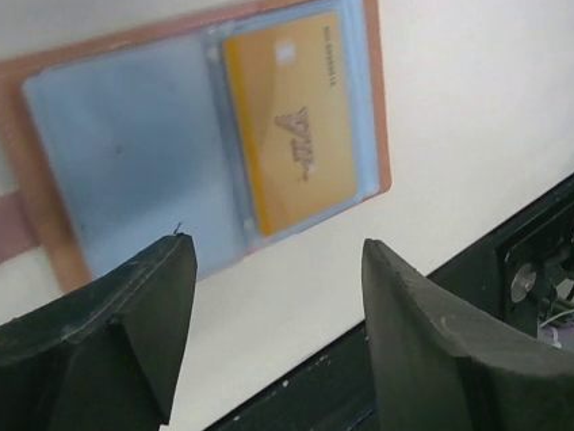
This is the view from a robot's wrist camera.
Q: If someone subtracted the length of the gold card seen at (284, 69) from the length of the card holder seen at (228, 126) and got a negative number, did they make an error?
Options: yes | no
A: yes
Q: Placing ten identical items end to end, which would make the shorter row: ten of the card holder seen at (228, 126) or the gold card seen at (284, 69)?
Options: the gold card | the card holder
A: the gold card
